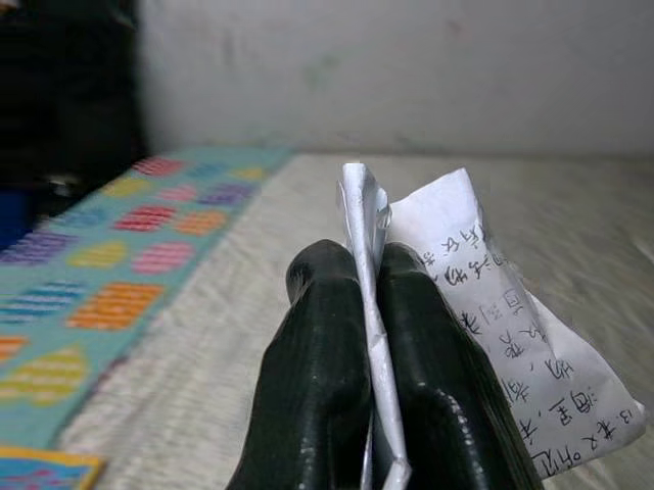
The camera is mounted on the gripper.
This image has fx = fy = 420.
(1) How far apart, point to point, are the turquoise patterned blanket at (111, 276) and the spot at (119, 445), in m? Number only.
Solution: 0.425
(2) how far away is the turquoise patterned blanket at (111, 276) from the camera in this shot
Use m. Number only.
Solution: 0.853
(3) What depth would a depth sensor at the camera report for the paper scrap at (480, 306), in m? Number only.
Solution: 0.109
(4) Work out how far the paper scrap at (480, 306) is from the spot at (369, 236). Use m. Number only.
Solution: 0.046
(5) Let me know whether the spot at (483, 307) is farther from the camera than 0.2 meters. Return a boolean.
Solution: False
(6) Nearer to camera: the spot at (166, 399), or the spot at (369, 236)?
Solution: spot at (369, 236)
(7) What is the distance between the camera and the spot at (144, 468), in m? Number only.
Solution: 0.489
(8) What's the depth to the spot at (157, 413), in m? Number only.
Solution: 0.554
